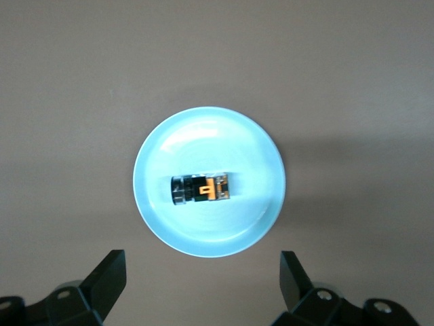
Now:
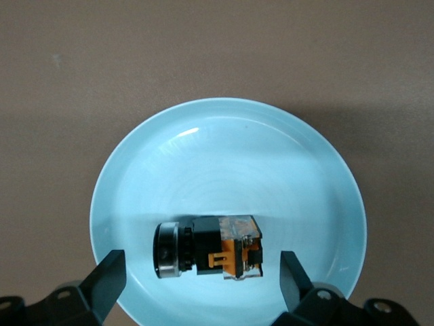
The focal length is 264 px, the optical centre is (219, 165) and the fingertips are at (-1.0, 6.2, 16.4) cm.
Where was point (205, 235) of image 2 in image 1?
[197, 178]
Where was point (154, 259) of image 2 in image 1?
[172, 193]
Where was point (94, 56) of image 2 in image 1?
[132, 89]
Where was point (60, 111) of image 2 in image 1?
[113, 120]
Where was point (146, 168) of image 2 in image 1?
[163, 149]
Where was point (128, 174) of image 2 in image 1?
[153, 153]
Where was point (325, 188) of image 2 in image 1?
[262, 152]
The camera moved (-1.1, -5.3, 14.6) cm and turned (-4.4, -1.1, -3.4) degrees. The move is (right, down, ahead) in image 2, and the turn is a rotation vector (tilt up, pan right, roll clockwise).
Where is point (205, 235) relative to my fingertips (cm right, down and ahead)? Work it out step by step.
Same point in image 1: (197, 178)
Lens distortion: small
Without the rotation = (197, 178) rotated by (4.4, 1.1, 3.4) degrees = (202, 157)
Disparity in y = 157 − 235 = -78 px
Pixels from centre = 157 − 165 = -8 px
Depth = (focal length × move down − pixels from centre × move ahead) / disparity = (264 × (-5.3) − (-8) × 14.6) / (-78) = (-1399.2 − (-116.8)) / (-78) = -1282.4 / (-78) = 16.4 cm
Right of the camera = (x − centre x) × depth / focal length = (205 − 219) × 16.4 / 264 = -0.9 cm
Down from the camera = (y − centre y) × depth / focal length = (235 − 165) × 16.4 / 264 = 4.3 cm
Offset = (right, down, depth) − fingertips = (-0.9, 4.3, 16.4) − (-1.0, 6.2, 16.4) = (0.1, -1.9, 0.0) cm
Would the fingertips close on that exact spot? no
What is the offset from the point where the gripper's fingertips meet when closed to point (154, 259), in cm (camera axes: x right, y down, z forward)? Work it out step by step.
Same point in image 1: (172, 193)
Lens distortion: small
Without the rotation = (172, 193) rotated by (4.4, 1.1, 3.4) degrees = (176, 170)
Disparity in y = 170 − 259 = -89 px
Pixels from centre = 170 − 165 = 5 px
Depth = (focal length × move down − pixels from centre × move ahead) / disparity = (264 × (-5.3) − 5 × 14.6) / (-89) = (-1399.2 − 73) / (-89) = -1472.2 / (-89) = 16.5 cm
Right of the camera = (x − centre x) × depth / focal length = (154 − 219) × 16.5 / 264 = -4.1 cm
Down from the camera = (y − centre y) × depth / focal length = (259 − 165) × 16.5 / 264 = 5.9 cm
Offset = (right, down, depth) − fingertips = (-4.1, 5.9, 16.5) − (-1.0, 6.2, 16.4) = (-3.1, -0.3, 0.1) cm
Would the fingertips close on that exact spot? maybe
